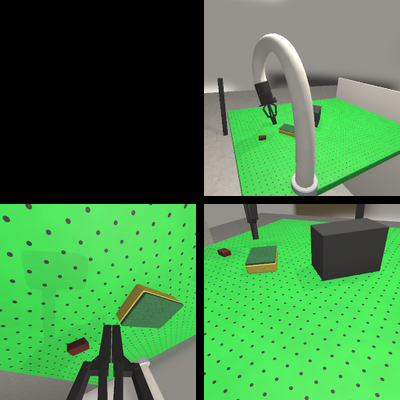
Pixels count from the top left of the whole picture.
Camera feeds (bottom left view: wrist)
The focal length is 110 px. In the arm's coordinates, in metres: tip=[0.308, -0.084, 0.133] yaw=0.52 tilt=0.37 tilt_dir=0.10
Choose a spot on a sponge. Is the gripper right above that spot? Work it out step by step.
Sponge: pixel (148, 308)
Going straight down, the gripper lands at: (104, 306)
Error right in the image ≈ 0.063 m
Error up in the image ≈ 0.003 m
Image right, in the arm's axes = (cos(yaw), sin(yaw)) = (cos(0.52), sin(0.52)) = (0.868, 0.497)
Image up, in the arm's axes = (-sin(yaw), cos(yaw)) = (-0.497, 0.868)
Move = error right × image right + error up × image up = 0.063 × (0.868, 0.497) + 0.003 × (-0.497, 0.868) = (0.053, 0.034) m
Target = tip + move = (0.308, -0.084) + (0.053, 0.034) = (0.361, -0.050) m
Length of the move = √(0.053² + 0.034²) = 0.063 m
Lined up (within 0.02 m)? 0.063 ≥ 0.02, so no
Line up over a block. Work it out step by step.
Block: pixel (77, 346)
Going straight down, the gripper lands at: (104, 306)
Error right in the image ≈ -0.056 m
Error up in the image ≈ -0.073 m
Image right, in the arm's axes = (cos(yaw), sin(yaw)) = (cos(0.52), sin(0.52)) = (0.868, 0.497)
Image up, in the arm's axes = (-sin(yaw), cos(yaw)) = (-0.497, 0.868)
Move = error right × image right + error up × image up = -0.056 × (0.868, 0.497) + (-0.073) × (-0.497, 0.868) = (-0.012, -0.091) m
Target = tip + move = (0.308, -0.084) + (-0.012, -0.091) = (0.296, -0.175) m
Length of the move = √((-0.012)² + (-0.091)²) = 0.092 m
Already lined up (within 0.02 m)? 0.092 ≥ 0.02, so no
